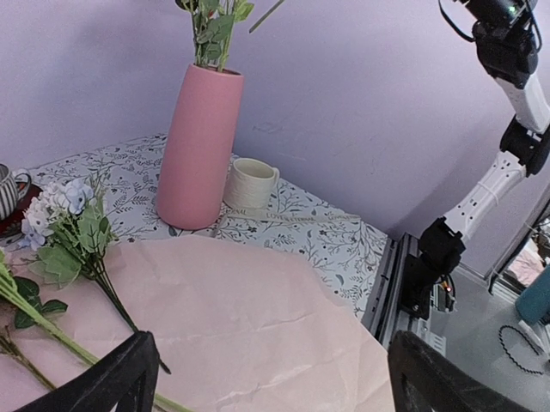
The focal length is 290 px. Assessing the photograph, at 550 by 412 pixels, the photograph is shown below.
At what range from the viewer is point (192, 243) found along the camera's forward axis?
0.455 meters

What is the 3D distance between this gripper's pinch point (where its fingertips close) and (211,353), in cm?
27.1

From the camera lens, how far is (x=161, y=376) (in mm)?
273

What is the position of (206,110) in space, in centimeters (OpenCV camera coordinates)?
(-9.3, -13.1, 39.5)

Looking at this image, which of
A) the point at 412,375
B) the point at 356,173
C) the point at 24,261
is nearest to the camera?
the point at 412,375

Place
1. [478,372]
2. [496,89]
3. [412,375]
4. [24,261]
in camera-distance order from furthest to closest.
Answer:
[496,89], [478,372], [24,261], [412,375]

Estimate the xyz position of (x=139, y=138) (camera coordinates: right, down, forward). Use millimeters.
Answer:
(-371, -178, 750)

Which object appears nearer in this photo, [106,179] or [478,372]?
[478,372]

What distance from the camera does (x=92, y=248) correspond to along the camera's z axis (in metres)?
0.328

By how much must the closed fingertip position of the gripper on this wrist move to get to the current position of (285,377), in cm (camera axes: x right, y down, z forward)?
(1.6, 16.4, 22.4)

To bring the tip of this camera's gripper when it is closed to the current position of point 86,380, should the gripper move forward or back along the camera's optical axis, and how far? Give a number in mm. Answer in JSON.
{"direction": "back", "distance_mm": 36}

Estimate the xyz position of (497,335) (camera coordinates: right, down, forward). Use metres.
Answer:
(0.498, 0.294, 0.469)

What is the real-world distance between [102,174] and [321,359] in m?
0.553

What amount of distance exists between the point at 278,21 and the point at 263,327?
750mm

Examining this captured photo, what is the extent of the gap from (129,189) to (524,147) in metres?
0.776

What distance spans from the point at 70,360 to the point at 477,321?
725mm

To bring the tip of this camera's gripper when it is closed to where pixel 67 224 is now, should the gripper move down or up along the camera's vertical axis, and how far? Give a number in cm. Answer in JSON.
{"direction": "up", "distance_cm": 2.4}

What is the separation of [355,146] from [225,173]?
0.402 metres

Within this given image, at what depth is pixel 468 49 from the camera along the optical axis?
1.683ft

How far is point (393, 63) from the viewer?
615 millimetres

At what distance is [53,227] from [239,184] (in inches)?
13.95

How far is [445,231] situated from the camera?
1.555 feet

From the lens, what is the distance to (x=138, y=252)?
41.0 cm

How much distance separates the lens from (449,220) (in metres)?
0.477

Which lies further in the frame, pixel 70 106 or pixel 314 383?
pixel 70 106

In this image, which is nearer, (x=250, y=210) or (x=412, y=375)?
(x=412, y=375)

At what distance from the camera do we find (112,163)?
60.6 cm
